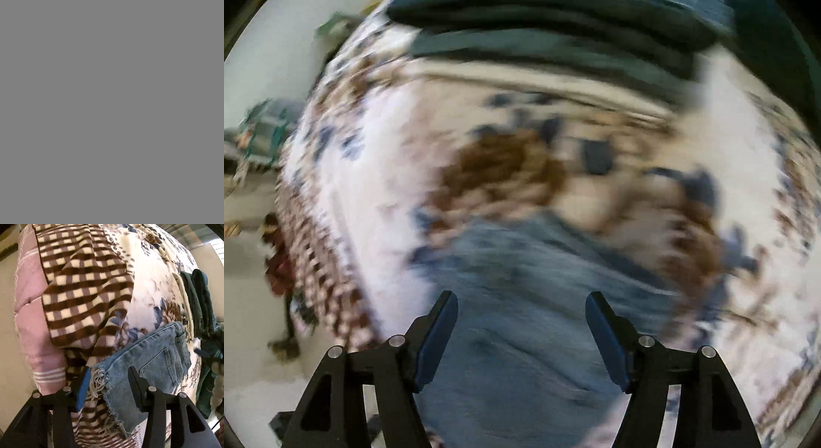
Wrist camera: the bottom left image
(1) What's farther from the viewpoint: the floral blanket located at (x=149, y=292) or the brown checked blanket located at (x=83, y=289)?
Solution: The floral blanket, by depth.
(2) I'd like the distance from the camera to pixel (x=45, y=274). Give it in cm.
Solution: Somewhere near 14.2 centimeters.
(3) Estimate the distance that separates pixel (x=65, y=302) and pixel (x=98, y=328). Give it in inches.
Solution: About 2.8 inches apart.
